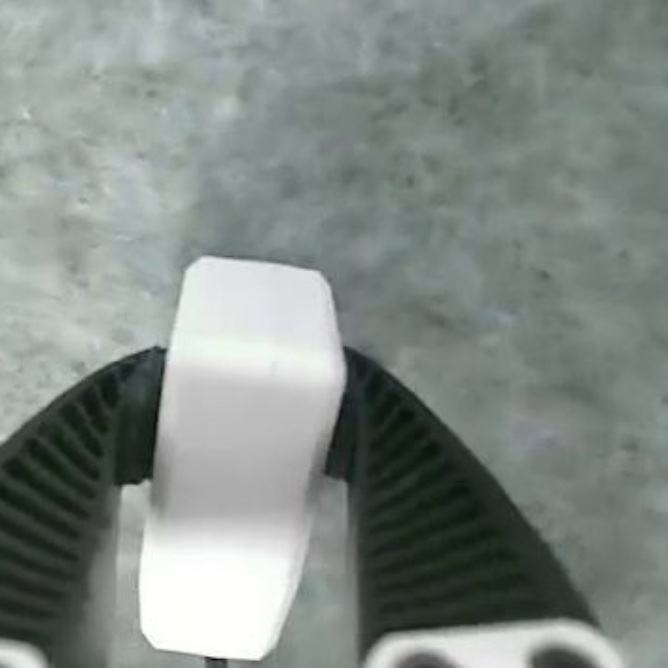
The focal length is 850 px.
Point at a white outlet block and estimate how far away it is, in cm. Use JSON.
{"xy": [241, 447], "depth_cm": 11.3}
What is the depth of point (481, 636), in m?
0.076
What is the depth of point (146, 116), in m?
0.137
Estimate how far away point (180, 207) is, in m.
0.139
